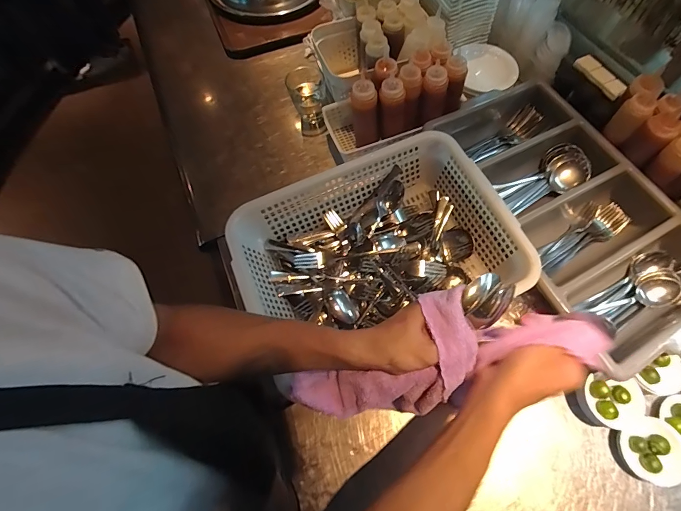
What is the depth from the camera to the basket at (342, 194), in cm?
55.6
